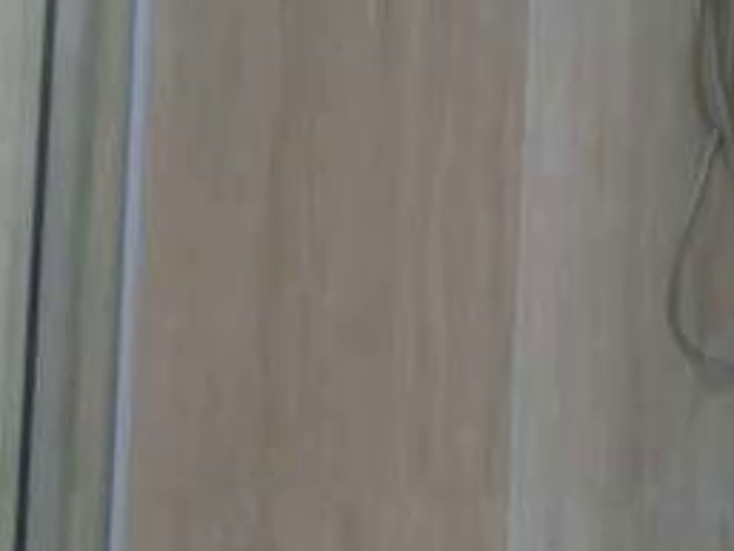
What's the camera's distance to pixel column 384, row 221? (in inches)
It's 55.6 inches away.
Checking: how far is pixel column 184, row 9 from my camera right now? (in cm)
Maybe 125.4 centimeters.
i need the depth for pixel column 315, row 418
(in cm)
Looks like 133.2 centimeters.
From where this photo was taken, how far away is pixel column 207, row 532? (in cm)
Estimated at 123.9 centimeters.
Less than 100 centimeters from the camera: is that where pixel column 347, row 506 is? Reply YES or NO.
NO
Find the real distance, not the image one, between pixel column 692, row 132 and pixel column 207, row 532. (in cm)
roughly 77.5 centimeters
